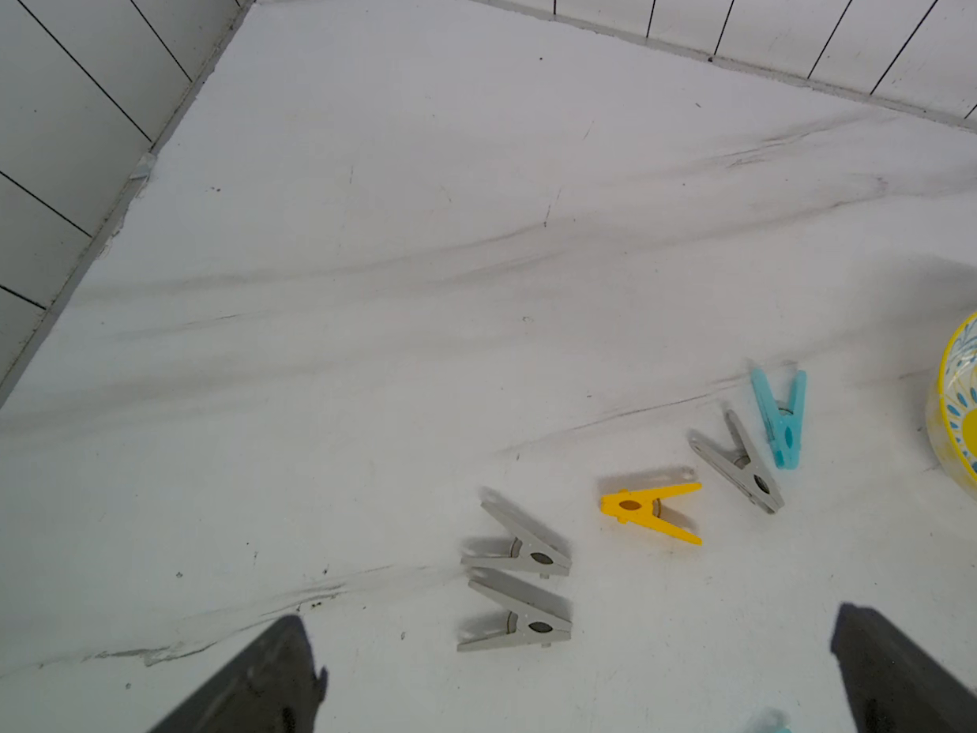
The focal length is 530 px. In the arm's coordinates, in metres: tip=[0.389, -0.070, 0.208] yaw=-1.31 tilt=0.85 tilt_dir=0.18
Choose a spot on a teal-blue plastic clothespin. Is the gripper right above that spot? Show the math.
Teal-blue plastic clothespin: pixel (781, 419)
Spot straight below the gripper: (526, 584)
Offset right in the picture ≈ 0.146 m
Offset up in the picture ≈ 0.080 m
Picture right, in the arm's axes = (cos(yaw), sin(yaw)) = (cos(-1.31), sin(-1.31)) = (0.258, -0.966)
Picture up, in the arm's axes = (-sin(yaw), cos(yaw)) = (0.966, 0.258)
Move = offset right × picture right + offset up × picture up = 0.146 × (0.258, -0.966) + 0.080 × (0.966, 0.258) = (0.115, -0.120) m
Goal = tip + move = (0.389, -0.070) + (0.115, -0.120) = (0.504, -0.190) m
Length of the move = √(0.115² + (-0.120)²) = 0.166 m
Lined up (within 0.02 m)? 0.166 ≥ 0.02, so no
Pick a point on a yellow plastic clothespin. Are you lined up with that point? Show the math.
Yellow plastic clothespin: pixel (628, 505)
Spot straight below the gripper: (526, 584)
Offset right in the picture ≈ 0.054 m
Offset up in the picture ≈ 0.036 m
Picture right, in the arm's axes = (cos(yaw), sin(yaw)) = (cos(-1.31), sin(-1.31)) = (0.258, -0.966)
Picture up, in the arm's axes = (-sin(yaw), cos(yaw)) = (0.966, 0.258)
Move = offset right × picture right + offset up × picture up = 0.054 × (0.258, -0.966) + 0.036 × (0.966, 0.258) = (0.049, -0.043) m
Goal = tip + move = (0.389, -0.070) + (0.049, -0.043) = (0.438, -0.113) m
Length of the move = √(0.049² + (-0.043)²) = 0.065 m
Lined up (within 0.02 m)? 0.065 ≥ 0.02, so no
